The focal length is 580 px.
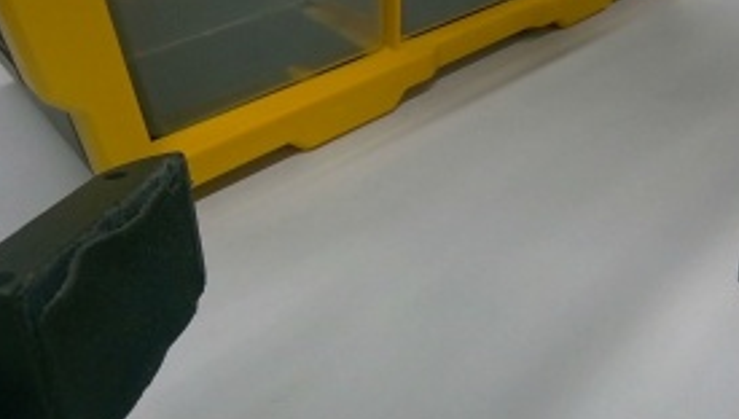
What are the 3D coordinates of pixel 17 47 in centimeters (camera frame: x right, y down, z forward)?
(-9.5, -4.4, 16.7)

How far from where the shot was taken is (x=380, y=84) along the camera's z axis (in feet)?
0.841

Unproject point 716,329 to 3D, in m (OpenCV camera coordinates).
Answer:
(0.110, 0.038, 0.174)

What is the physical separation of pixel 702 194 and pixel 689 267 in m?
0.046

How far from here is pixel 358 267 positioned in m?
0.199

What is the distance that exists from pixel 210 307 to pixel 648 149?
0.193 meters

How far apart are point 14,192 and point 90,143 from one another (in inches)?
2.45

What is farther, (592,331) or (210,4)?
(210,4)

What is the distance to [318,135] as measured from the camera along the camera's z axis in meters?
0.247

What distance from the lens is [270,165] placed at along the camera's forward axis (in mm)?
242

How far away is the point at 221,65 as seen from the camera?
217 millimetres

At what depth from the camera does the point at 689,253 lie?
0.199 meters

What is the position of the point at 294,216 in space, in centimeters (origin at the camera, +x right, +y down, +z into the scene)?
(-2.7, 0.2, 21.9)

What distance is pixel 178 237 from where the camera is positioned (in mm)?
88

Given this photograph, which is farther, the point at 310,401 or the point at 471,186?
the point at 471,186

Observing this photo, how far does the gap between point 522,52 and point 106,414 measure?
0.295 metres

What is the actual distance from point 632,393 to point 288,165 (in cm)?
15.3

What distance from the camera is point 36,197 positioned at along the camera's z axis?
0.230m

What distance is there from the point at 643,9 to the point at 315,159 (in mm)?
266

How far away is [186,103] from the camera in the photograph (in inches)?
8.46

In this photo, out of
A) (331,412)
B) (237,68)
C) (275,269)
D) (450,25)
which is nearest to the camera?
(331,412)

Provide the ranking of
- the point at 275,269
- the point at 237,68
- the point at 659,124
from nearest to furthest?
the point at 275,269, the point at 237,68, the point at 659,124

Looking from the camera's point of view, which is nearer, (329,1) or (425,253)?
(425,253)
